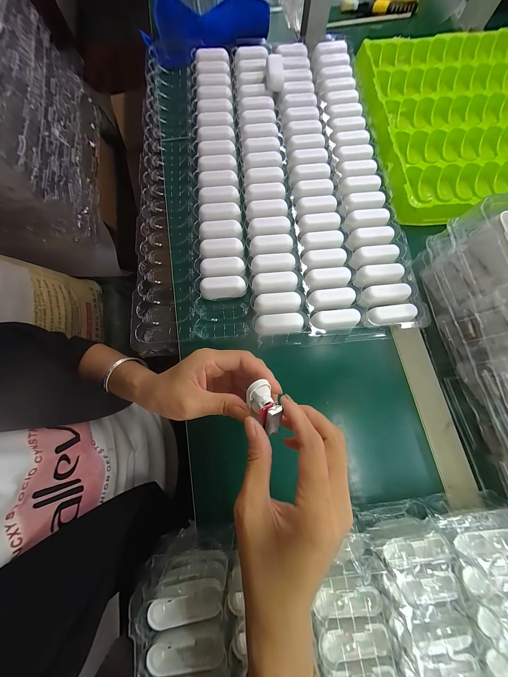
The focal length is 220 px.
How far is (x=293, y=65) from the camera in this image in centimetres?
37.5

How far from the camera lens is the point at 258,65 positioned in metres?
0.37

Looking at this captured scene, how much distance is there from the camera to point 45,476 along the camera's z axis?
18.7 cm

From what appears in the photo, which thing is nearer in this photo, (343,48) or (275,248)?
(275,248)

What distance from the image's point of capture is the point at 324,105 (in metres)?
0.36

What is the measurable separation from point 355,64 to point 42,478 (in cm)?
74.7

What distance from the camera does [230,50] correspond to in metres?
0.38

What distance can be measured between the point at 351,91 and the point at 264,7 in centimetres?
25.0

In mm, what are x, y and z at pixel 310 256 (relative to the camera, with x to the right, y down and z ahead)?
(79, -116, 304)

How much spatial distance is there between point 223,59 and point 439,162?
405mm

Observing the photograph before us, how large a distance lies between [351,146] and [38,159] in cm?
71.6

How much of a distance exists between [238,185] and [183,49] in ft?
1.11

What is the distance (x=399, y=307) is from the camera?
11.07 inches

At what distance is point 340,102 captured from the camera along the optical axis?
0.36 m

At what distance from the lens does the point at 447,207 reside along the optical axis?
0.32m

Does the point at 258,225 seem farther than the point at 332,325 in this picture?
Yes

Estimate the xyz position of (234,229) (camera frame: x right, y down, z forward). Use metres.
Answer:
(-0.029, -0.160, 0.315)

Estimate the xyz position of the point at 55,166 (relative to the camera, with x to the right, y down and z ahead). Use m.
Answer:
(-0.542, -0.469, 0.588)

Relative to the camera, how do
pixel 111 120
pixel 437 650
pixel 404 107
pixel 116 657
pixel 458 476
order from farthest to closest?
pixel 111 120 > pixel 116 657 > pixel 404 107 > pixel 458 476 > pixel 437 650

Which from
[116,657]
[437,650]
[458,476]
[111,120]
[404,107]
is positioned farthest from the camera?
[111,120]

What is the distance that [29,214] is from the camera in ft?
2.01

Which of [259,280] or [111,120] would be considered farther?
[111,120]

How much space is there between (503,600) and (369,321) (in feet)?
0.96
